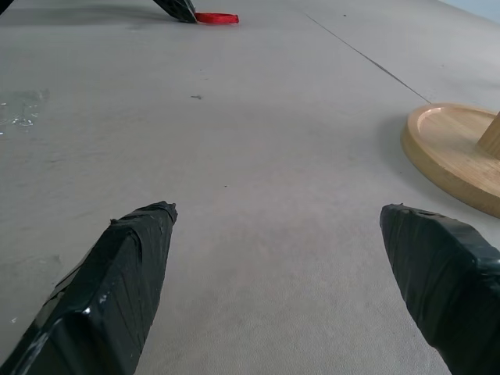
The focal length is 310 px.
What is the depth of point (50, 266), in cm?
12.6
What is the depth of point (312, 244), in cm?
15.1
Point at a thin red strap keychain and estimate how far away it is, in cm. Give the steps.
Location: (216, 19)
Endpoints: (195, 17), (238, 19)
Span in pixels = sqrt((238 - 195)**2 + (19 - 17)**2) = 43 px
Real span ~ 5.4 cm
Depth = focal length * real span / span in pixels = 310 * 5.4 / 43 = 38.9 cm
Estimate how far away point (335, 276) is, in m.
0.139
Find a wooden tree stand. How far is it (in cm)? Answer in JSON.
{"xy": [450, 141], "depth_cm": 22.0}
